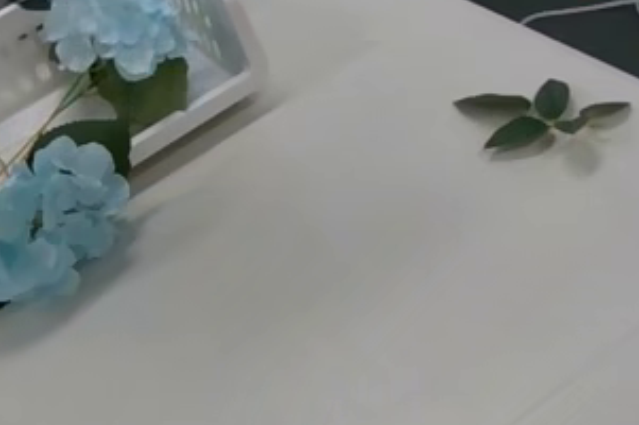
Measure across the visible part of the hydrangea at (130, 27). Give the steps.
Physical span ≈ 12.2 cm
Edges: (55, 51), (177, 13)
Span in pixels = √((177 - 55)² + (51 - 13)²) = 128 px
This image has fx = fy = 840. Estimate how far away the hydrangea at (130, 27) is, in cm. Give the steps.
Distance from the camera = focal length × physical span / span in pixels = 840 × 12.2 / 128 = 80.1 cm
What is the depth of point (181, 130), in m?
0.82
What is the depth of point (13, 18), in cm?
93.8
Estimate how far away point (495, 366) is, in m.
0.56
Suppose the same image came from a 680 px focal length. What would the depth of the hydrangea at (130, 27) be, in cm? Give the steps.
Distance from the camera = focal length × physical span / span in pixels = 680 × 12.2 / 128 = 64.8 cm
